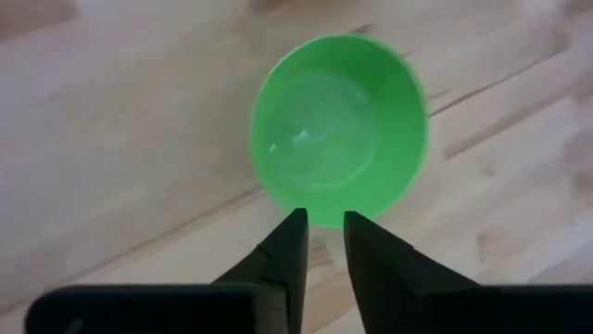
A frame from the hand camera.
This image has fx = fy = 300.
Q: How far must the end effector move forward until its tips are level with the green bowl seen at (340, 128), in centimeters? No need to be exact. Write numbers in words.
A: Thirteen centimetres
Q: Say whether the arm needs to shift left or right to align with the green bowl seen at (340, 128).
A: Right
